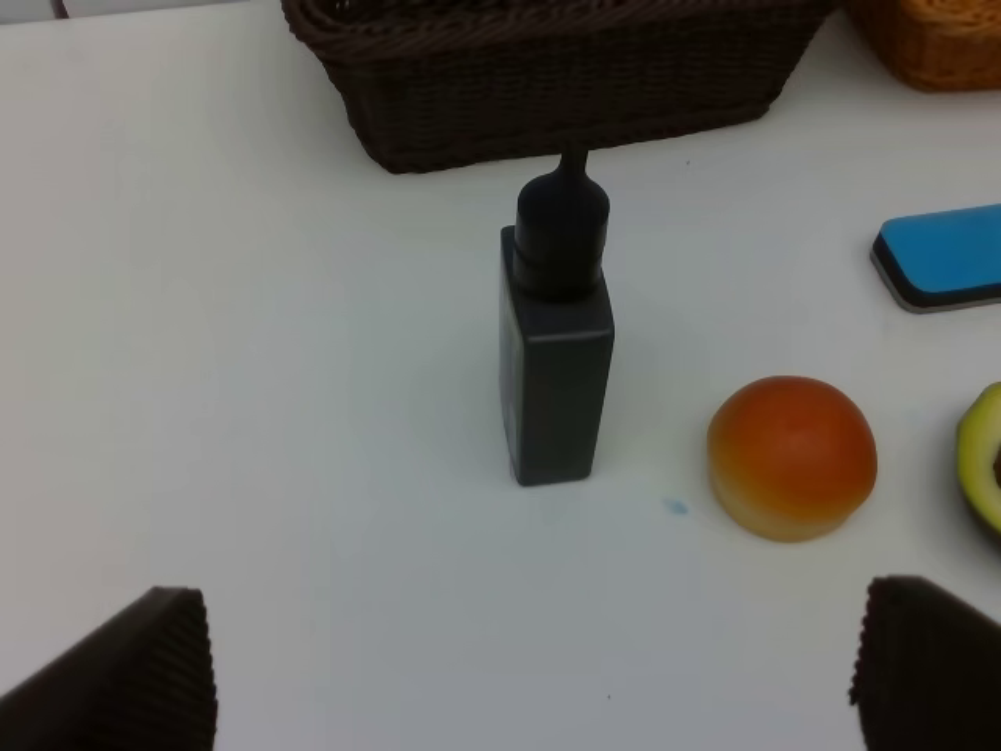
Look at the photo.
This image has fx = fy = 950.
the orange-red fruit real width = 65 millimeters
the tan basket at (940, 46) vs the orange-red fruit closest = the orange-red fruit
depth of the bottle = 331 millimeters
